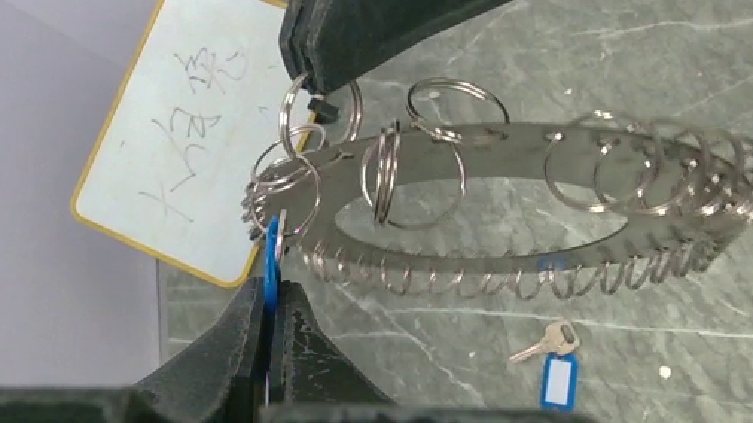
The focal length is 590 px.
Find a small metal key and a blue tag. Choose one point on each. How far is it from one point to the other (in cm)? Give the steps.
Small metal key: pixel (561, 338), depth: about 41.6 cm
Blue tag: pixel (558, 387), depth: about 40.7 cm
Difference across the image: about 3.3 cm
Depth difference = 41.6 - 40.7 = 0.9 cm
Total distance = sqrt(difference across the image^2 + depth difference^2) = sqrt(3.3^2 + 0.9^2) = 3.4 cm
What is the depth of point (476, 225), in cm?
48.3
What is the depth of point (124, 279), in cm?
71.4
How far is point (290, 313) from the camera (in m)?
0.116
